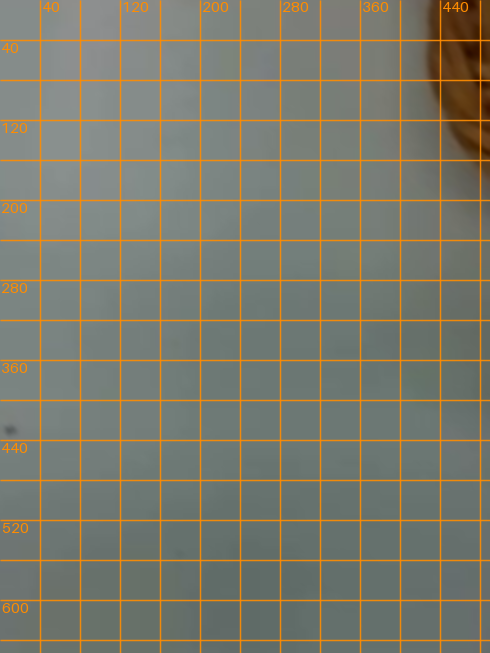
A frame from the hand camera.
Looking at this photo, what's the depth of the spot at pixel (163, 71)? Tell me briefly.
Close to 36.2 cm.
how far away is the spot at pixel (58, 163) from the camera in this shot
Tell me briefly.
35.4 cm from the camera.
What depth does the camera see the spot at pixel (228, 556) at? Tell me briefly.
Approximately 35.8 cm.
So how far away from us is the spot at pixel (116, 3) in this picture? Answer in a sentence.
I'd estimate 36.0 cm.
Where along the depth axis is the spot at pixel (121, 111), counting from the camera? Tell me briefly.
Approximately 35.9 cm.
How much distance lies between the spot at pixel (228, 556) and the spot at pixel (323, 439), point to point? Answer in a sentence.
That's roughly 3.6 cm.
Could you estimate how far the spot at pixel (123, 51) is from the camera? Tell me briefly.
Maybe 36.0 cm.
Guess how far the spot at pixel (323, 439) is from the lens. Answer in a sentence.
I'd say 36.6 cm.
